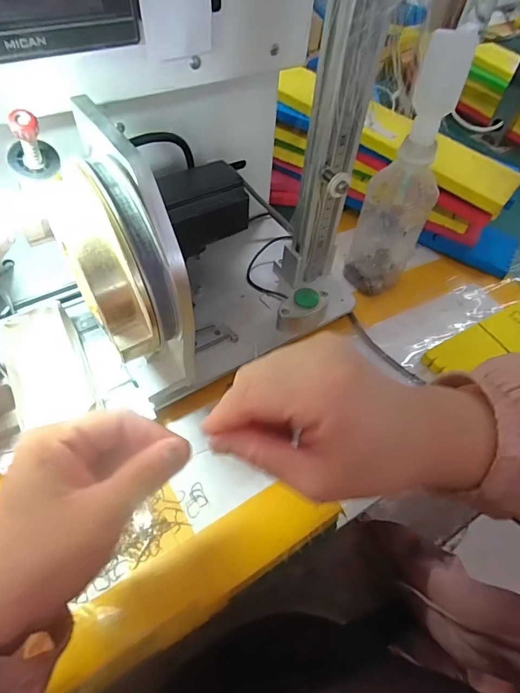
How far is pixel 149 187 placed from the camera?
21.0cm

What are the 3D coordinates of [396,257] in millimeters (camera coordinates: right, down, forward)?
(143, -93, 421)

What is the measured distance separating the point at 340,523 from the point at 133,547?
0.15m

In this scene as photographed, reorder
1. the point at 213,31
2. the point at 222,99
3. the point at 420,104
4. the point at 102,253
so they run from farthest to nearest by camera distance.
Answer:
the point at 222,99 → the point at 420,104 → the point at 213,31 → the point at 102,253

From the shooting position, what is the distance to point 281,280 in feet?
1.41

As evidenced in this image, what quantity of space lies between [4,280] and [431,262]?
0.46m

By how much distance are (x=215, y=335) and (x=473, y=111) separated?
2.120ft

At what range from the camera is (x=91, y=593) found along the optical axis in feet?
0.89

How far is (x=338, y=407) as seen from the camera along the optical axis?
156 millimetres

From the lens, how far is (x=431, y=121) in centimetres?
33.6

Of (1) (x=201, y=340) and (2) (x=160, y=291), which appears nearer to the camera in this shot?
(2) (x=160, y=291)

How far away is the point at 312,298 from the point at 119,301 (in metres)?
0.20

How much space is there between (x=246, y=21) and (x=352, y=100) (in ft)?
0.32

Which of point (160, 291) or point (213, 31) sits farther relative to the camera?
point (213, 31)

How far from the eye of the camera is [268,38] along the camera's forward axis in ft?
1.06

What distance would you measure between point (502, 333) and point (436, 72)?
0.809ft

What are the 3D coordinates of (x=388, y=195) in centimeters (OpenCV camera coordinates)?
(11.9, -14.0, 37.1)

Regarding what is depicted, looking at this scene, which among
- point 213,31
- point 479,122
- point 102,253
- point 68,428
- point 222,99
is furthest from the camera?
point 479,122

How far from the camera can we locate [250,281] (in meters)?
0.43

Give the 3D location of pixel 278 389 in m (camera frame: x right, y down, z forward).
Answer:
(0.008, 0.017, 0.163)

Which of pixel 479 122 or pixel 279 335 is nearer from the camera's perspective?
pixel 279 335

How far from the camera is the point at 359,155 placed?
1.524 feet

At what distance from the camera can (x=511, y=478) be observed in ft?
0.62
